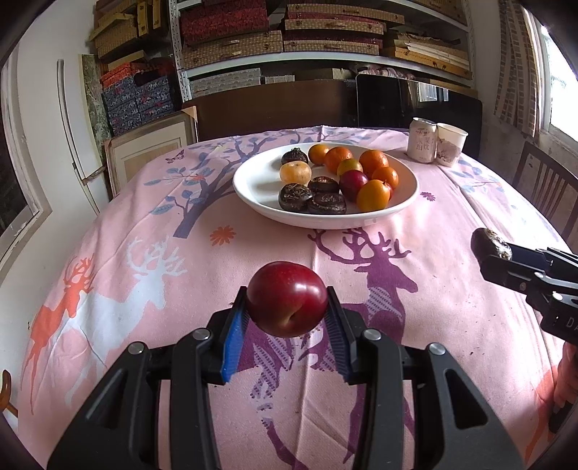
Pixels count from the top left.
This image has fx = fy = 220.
- Is the red fruit at 285,294 too wide to grasp if the fingers open to 0.084 meters?
Options: No | Yes
- No
- Toward the white plate at 257,183: must the pink printed cloth at 167,256 shift left or right in the frame?
Options: left | right
- right
- To bring the pink printed cloth at 167,256 to the red fruit at 285,294, is the motion to the right or to the left in the image?
Options: right | left
- right
- Should the white plate at 257,183 go down or up in the frame in order to reach the pink printed cloth at 167,256?
Options: down | up
- down
- quick depth q: does the white plate at 257,183 need to go farther from the cam or closer to the cam to get to the red fruit at 285,294?
Options: farther | closer
- closer
- Relative to where the red fruit at 285,294 is in the frame, is the white plate at 257,183 up or down?
Options: up | down
- up
- To reach where the red fruit at 285,294 sits, must the pink printed cloth at 167,256 move closer to the camera or farther from the camera?
Options: closer | farther
- closer
